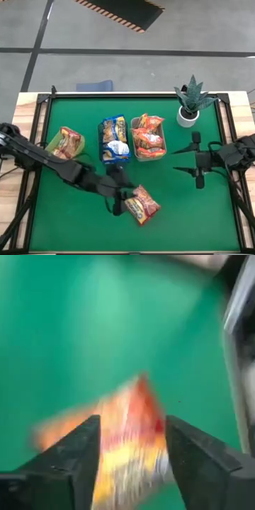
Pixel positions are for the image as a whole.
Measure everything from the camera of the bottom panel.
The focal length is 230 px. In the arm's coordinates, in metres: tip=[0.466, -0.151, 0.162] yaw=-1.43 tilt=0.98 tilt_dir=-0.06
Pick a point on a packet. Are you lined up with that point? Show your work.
Packet: pixel (128, 439)
Where the gripper would land, going straight down: (80, 486)
Error right in the picture ≈ 0.040 m
Error up in the picture ≈ 0.039 m
Picture right, in the arm's axes = (cos(yaw), sin(yaw)) = (cos(-1.43), sin(-1.43)) = (0.140, -0.990)
Picture up, in the arm's axes = (-sin(yaw), cos(yaw)) = (0.990, 0.140)
Move = error right × picture right + error up × picture up = 0.040 × (0.140, -0.990) + 0.039 × (0.990, 0.140) = (0.044, -0.034) m
Target = tip + move = (0.466, -0.151) + (0.044, -0.034) = (0.510, -0.185) m
Distance to move = √(0.044² + (-0.034)²) = 0.056 m
Lined up (within 0.02 m)? 0.056 ≥ 0.02, so no
